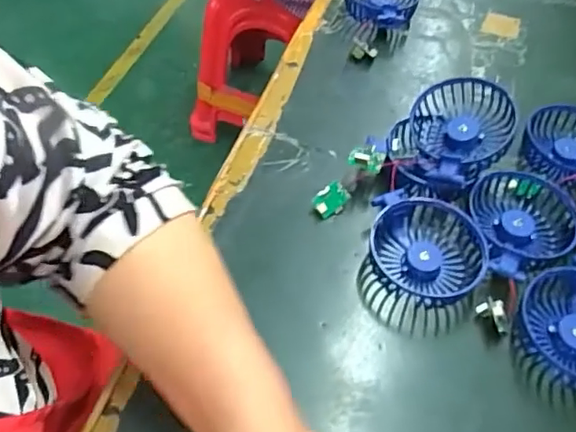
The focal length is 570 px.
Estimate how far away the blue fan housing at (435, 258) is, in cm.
45.9
